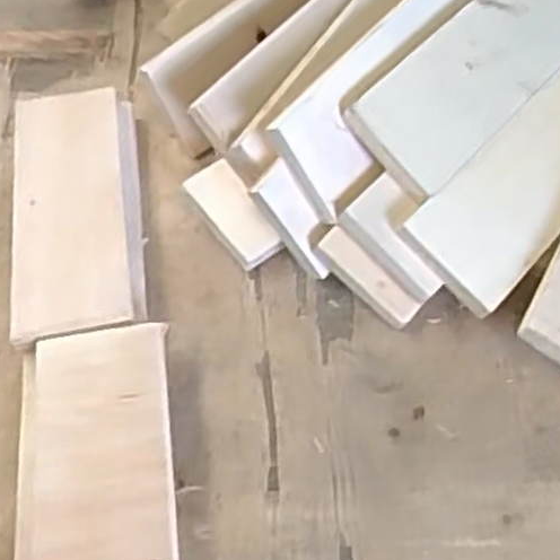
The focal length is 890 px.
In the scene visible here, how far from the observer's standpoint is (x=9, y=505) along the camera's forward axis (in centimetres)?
48.8

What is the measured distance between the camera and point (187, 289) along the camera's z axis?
56.3 centimetres

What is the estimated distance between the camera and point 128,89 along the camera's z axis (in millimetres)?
668

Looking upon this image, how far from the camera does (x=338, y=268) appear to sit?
0.526 metres

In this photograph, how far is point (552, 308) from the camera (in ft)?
1.597

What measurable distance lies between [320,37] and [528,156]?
15.0cm

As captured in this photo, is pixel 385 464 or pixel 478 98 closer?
pixel 385 464

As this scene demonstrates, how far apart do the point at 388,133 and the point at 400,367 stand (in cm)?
13.6

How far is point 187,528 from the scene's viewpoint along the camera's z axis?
0.471 metres

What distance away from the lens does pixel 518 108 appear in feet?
1.772

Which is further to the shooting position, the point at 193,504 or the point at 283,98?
the point at 283,98

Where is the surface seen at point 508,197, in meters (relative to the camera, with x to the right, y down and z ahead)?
(0.134, -0.049, 0.518)

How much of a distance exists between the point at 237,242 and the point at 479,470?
19.9cm

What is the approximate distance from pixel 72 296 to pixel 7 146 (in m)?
0.174

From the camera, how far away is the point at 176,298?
560 millimetres

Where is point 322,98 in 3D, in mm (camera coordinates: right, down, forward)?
(24, -104, 509)

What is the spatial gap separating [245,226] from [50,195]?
12.7 centimetres

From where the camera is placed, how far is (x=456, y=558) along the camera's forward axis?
0.449 metres

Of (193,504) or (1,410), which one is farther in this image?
(1,410)

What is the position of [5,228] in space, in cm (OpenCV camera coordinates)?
(-18.5, -3.5, 60.8)

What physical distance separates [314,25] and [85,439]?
292mm
